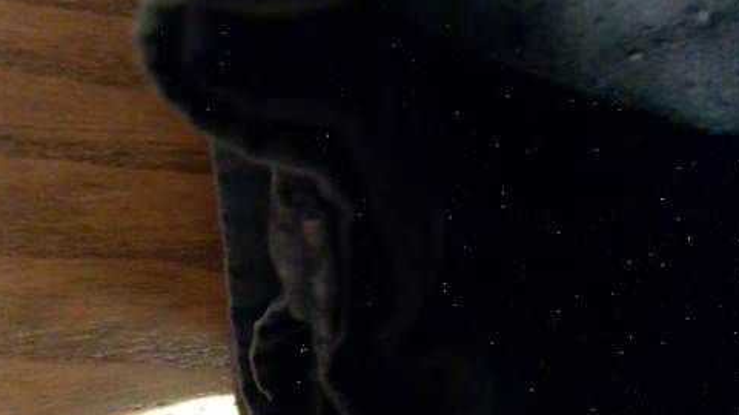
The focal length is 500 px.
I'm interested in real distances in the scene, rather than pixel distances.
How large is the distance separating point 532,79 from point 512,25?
0.46 inches

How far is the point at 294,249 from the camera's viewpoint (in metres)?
0.090

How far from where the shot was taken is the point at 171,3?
0.068m

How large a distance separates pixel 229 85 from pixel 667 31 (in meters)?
0.086

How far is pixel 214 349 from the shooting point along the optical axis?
87 millimetres

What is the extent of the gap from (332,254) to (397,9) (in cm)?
4.5

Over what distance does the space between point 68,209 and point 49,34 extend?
0.95 inches

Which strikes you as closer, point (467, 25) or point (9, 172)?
point (9, 172)

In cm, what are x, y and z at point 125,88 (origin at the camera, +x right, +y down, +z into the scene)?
(-3.5, -1.7, 6.8)

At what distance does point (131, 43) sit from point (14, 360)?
0.050 m

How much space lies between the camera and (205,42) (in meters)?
0.075

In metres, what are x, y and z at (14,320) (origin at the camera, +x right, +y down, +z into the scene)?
(-0.052, 0.017, 0.069)

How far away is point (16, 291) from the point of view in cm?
6.8

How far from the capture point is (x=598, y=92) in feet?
0.340

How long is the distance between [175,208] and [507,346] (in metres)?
0.078

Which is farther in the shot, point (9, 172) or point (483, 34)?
point (483, 34)

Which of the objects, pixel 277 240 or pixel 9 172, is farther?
pixel 277 240

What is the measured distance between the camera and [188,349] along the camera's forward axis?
0.277 ft

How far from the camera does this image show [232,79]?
3.12 inches

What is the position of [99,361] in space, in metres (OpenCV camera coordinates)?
(-0.043, 0.025, 0.077)

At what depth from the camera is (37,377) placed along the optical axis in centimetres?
7.3
